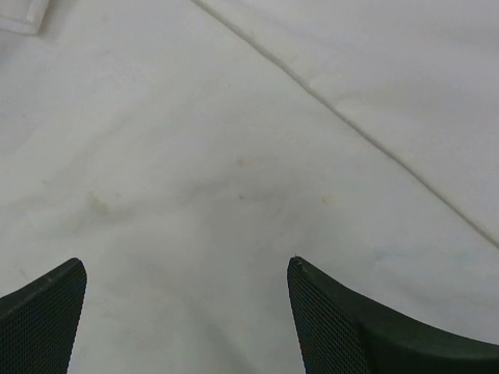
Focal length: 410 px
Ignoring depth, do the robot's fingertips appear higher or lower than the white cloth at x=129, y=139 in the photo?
lower
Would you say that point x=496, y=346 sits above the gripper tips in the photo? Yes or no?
no
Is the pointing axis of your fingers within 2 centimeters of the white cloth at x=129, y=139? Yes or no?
no
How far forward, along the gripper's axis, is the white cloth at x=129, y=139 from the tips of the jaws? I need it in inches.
approx. 4.7 inches
